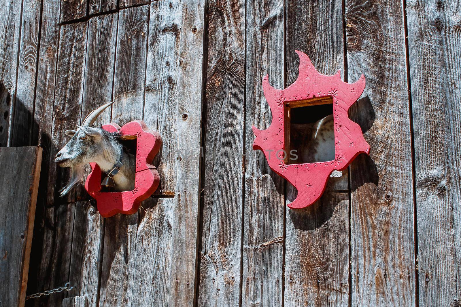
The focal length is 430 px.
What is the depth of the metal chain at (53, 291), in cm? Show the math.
Endpoints: (25, 299), (69, 285)
Actual size ~ 36.3 cm
Apparent size = sqrt((69 - 25)**2 + (299 - 285)**2) = 46 px
Depth = focal length * actual size / apparent size = 430 * 36.3 / 46 = 339.3 cm
